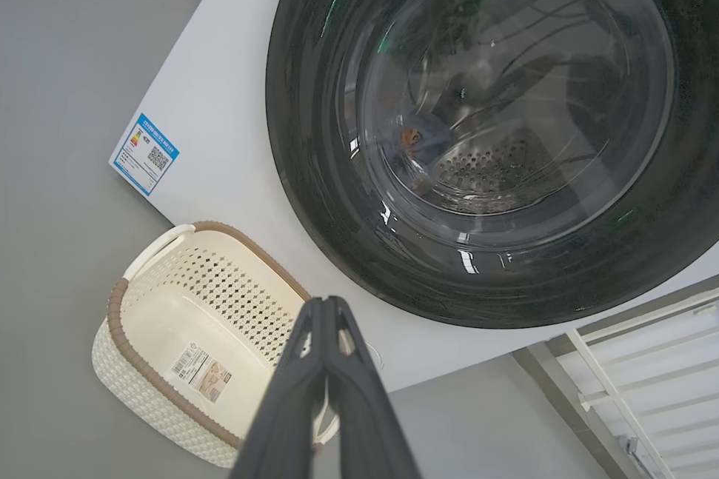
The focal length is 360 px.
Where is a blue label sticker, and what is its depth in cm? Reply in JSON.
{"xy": [146, 155], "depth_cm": 48.5}
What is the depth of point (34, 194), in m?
0.439
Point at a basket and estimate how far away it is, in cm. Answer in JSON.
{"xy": [206, 300], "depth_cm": 53.0}
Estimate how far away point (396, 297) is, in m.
0.450
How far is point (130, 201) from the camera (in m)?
0.536
